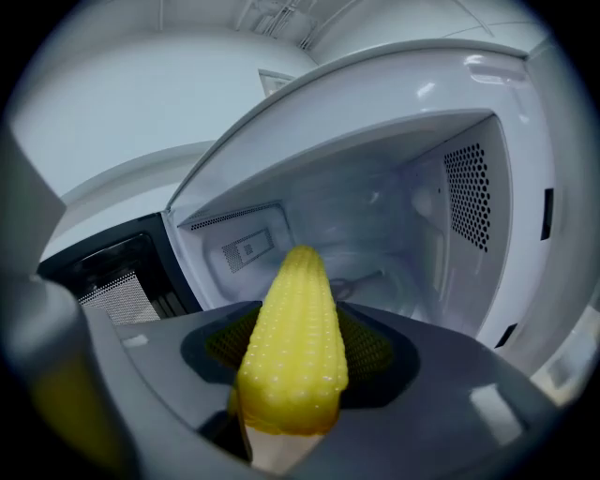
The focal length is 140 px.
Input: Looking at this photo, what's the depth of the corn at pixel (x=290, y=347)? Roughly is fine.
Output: 6 cm
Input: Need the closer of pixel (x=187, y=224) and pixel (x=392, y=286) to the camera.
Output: Pixel (x=187, y=224)
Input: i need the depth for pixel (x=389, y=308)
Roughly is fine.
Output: 16 cm
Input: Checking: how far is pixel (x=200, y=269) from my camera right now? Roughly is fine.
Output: 18 cm
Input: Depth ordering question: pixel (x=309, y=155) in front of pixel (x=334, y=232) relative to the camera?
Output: Yes
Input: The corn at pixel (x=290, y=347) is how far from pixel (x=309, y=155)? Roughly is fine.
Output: 10 cm
